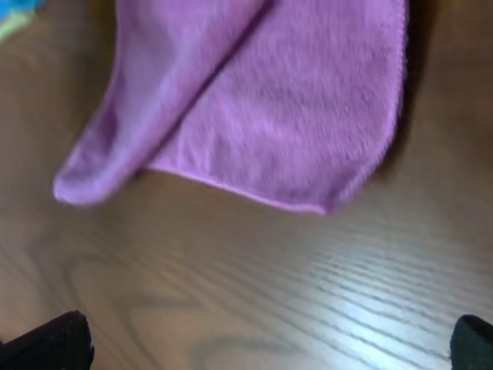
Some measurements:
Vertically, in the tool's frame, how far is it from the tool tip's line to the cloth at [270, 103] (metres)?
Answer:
up 0.037
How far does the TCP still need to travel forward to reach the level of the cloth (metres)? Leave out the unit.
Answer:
0.137
